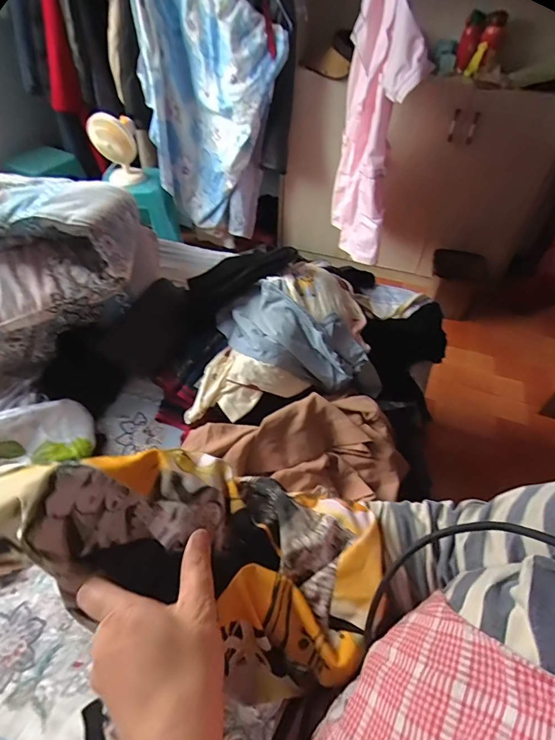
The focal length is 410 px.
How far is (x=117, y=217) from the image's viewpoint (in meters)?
0.838

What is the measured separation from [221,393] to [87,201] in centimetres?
48.5

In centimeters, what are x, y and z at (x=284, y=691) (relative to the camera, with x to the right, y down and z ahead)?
(0.5, 25.2, 33.1)

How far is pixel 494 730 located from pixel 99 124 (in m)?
2.027

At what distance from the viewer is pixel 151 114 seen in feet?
5.602

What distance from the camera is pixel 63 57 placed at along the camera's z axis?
1654 millimetres

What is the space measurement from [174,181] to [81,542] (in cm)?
191.4

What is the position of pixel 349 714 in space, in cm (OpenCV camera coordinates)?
(4.2, 19.9, 24.5)

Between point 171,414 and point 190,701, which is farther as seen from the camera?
point 171,414

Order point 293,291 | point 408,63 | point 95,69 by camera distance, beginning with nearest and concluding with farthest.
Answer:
point 293,291
point 408,63
point 95,69

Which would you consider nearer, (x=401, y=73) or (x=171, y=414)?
(x=171, y=414)

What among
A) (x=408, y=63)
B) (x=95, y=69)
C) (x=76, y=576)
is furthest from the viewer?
(x=95, y=69)

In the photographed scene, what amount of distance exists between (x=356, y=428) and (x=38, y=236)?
30.01 inches

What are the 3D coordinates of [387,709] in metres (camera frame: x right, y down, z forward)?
(0.059, 0.181, 0.226)

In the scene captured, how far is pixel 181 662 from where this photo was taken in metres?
0.253

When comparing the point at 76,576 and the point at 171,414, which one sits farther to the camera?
the point at 171,414

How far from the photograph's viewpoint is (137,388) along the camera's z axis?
962 mm

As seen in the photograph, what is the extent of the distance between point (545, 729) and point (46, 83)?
2.399m

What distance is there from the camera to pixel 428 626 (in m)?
0.244

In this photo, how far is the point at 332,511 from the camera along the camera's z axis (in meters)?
0.365

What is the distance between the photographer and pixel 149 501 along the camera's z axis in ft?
1.129

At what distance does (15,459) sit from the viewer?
0.753 metres

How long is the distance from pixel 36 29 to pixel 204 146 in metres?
0.809
